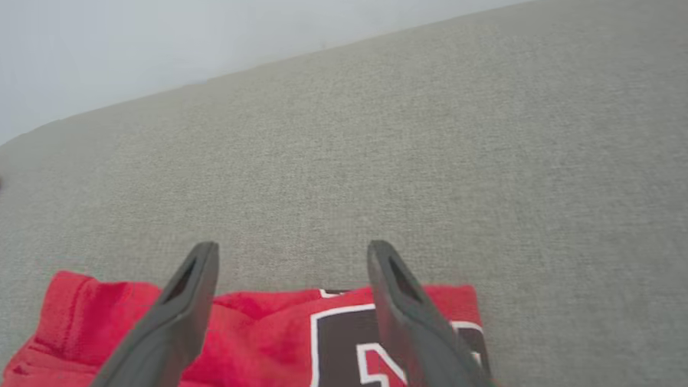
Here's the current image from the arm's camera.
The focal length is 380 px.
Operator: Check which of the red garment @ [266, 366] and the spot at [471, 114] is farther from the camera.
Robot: the spot at [471, 114]
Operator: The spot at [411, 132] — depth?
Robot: 24.5 cm
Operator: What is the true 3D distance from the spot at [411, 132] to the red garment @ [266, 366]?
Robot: 16.6 cm
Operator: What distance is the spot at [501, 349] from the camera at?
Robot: 15.6 cm
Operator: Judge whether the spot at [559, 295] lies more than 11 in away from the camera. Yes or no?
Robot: no
